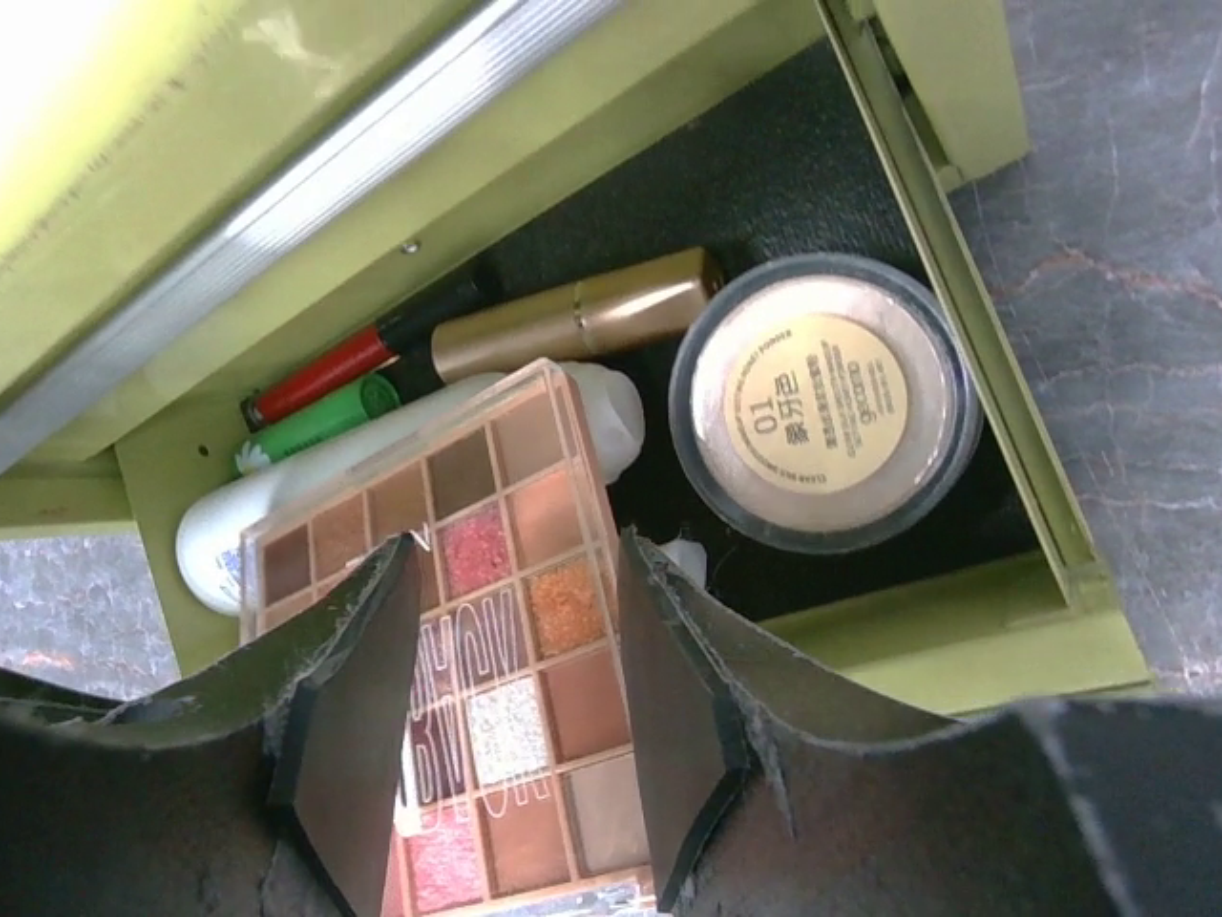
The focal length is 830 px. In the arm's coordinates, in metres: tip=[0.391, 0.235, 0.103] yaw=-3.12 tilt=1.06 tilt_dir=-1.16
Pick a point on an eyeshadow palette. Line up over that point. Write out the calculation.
Eyeshadow palette: at (520, 835)
Going straight down, the gripper lands at: (560, 550)
Offset right in the picture ≈ -0.004 m
Offset up in the picture ≈ -0.053 m
Picture right, in the arm's axes = (cos(yaw), sin(yaw)) = (cos(-3.12), sin(-3.12)) = (-1.000, -0.022)
Picture up, in the arm's axes = (-sin(yaw), cos(yaw)) = (0.022, -1.000)
Move = offset right × picture right + offset up × picture up = -0.004 × (-1.000, -0.022) + (-0.053) × (0.022, -1.000) = (0.003, 0.053) m
Goal = tip + move = (0.391, 0.235) + (0.003, 0.053) = (0.394, 0.288) m
Distance to move = √(0.003² + 0.053²) = 0.053 m
Lined up to begin with (within 0.02 m)? 0.053 ≥ 0.02, so no
